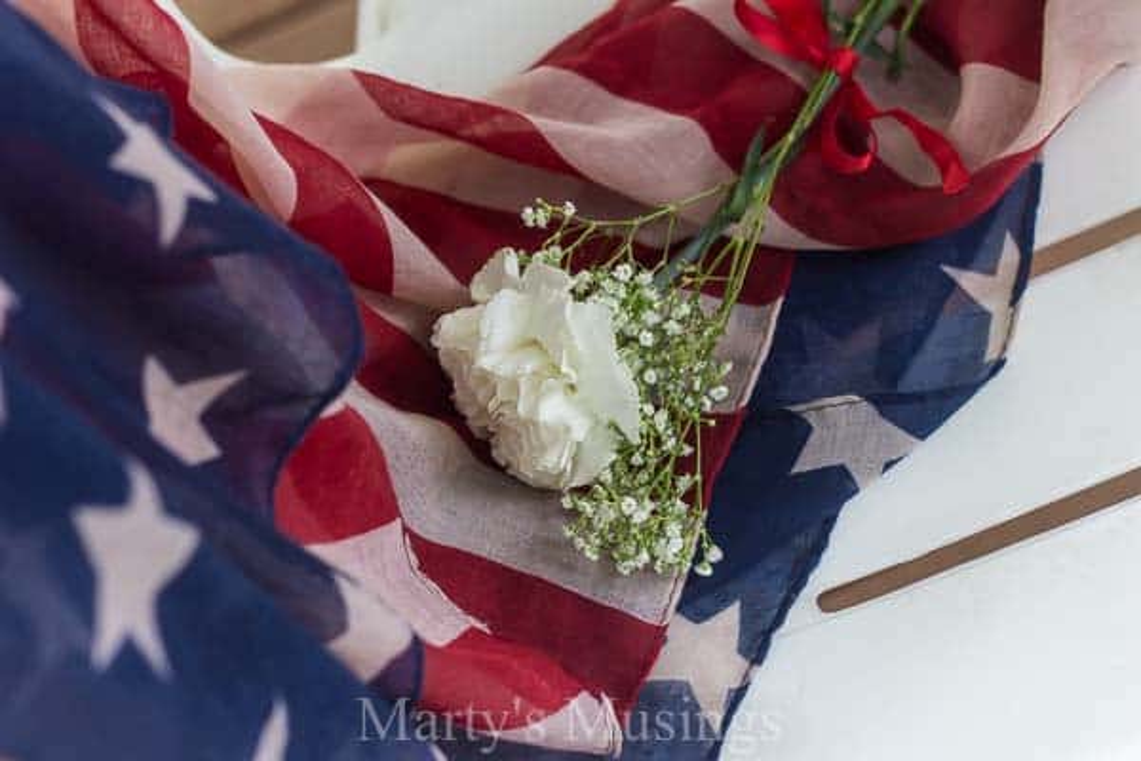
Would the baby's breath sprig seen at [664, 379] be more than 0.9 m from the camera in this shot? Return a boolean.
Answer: False
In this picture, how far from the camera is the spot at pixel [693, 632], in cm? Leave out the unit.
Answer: 65.5
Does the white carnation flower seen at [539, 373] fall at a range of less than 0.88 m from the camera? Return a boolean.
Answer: True
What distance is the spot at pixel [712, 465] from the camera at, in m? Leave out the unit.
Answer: 0.668
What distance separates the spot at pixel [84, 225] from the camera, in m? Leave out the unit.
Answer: 0.506
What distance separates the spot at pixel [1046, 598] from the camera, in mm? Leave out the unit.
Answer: 661
